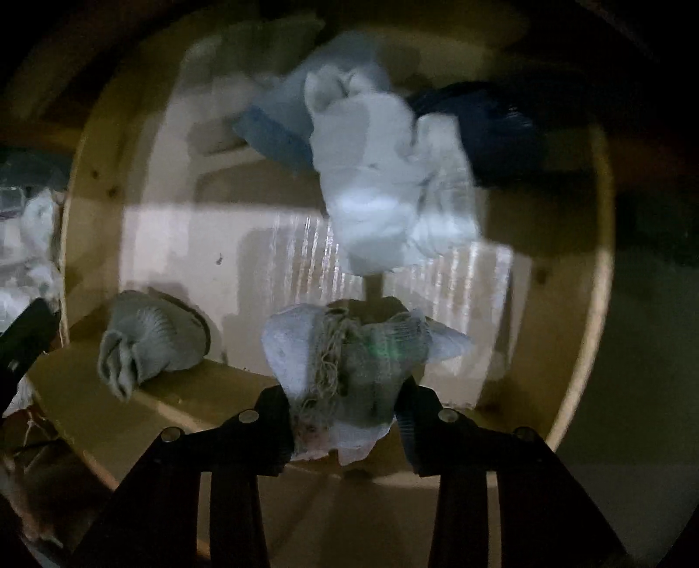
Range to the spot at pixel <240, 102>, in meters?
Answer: 0.132
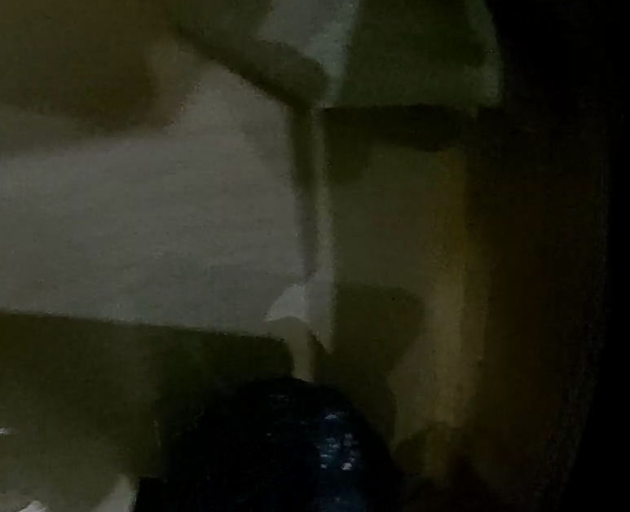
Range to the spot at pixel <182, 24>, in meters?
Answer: 0.129
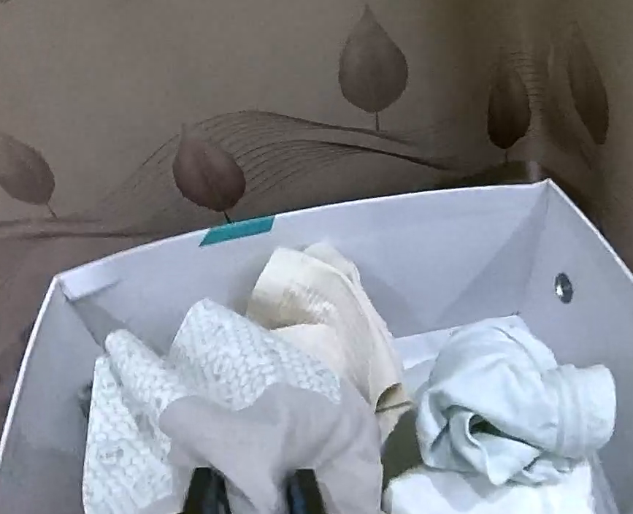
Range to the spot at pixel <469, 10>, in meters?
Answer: 0.298
